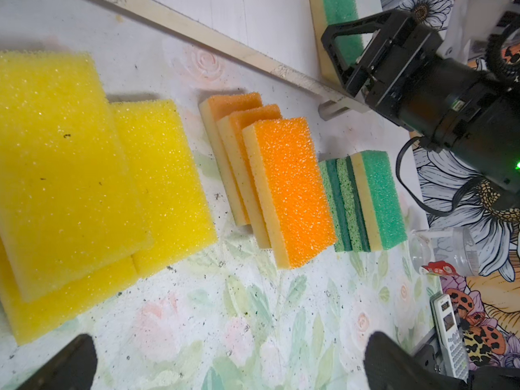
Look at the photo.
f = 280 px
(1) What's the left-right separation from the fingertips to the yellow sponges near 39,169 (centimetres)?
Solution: left 9.5 centimetres
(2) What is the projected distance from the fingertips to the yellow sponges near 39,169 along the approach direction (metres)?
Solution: about 0.070 metres
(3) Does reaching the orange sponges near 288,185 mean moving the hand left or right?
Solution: right
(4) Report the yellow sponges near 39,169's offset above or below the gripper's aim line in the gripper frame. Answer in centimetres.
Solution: up 3.5 centimetres
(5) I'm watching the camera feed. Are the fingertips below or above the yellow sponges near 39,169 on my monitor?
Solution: below
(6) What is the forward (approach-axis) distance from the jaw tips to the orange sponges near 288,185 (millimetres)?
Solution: about 148 millimetres
